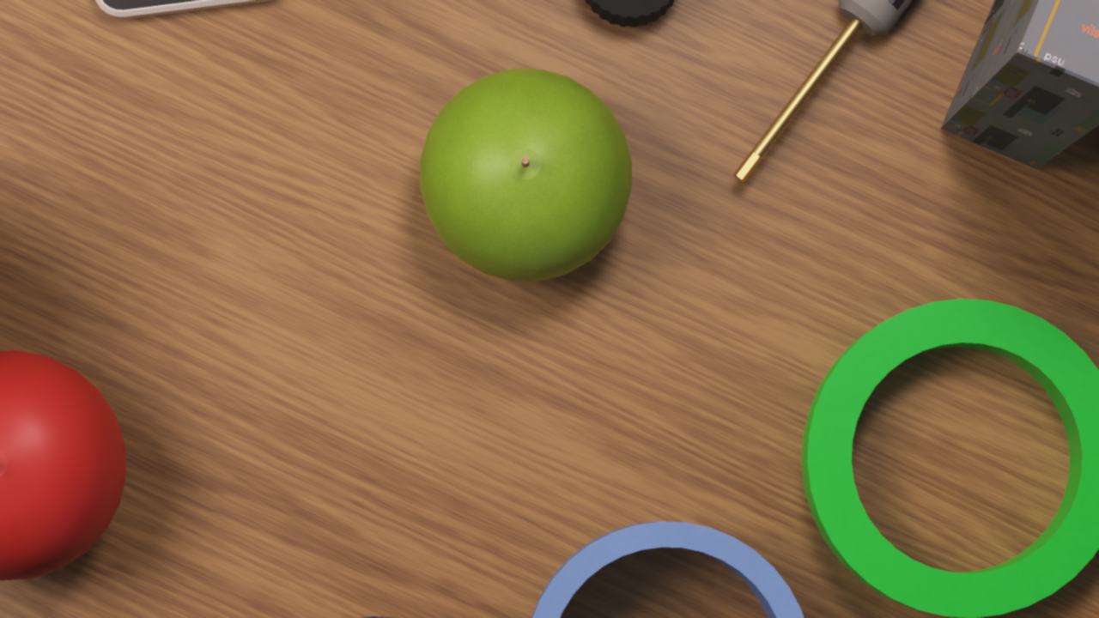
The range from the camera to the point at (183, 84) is 1026 mm.
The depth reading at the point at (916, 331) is 996 mm.
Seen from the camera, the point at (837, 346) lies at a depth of 1020 mm.
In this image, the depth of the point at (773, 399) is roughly 1019 mm.
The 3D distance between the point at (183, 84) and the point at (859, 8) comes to 230 mm.
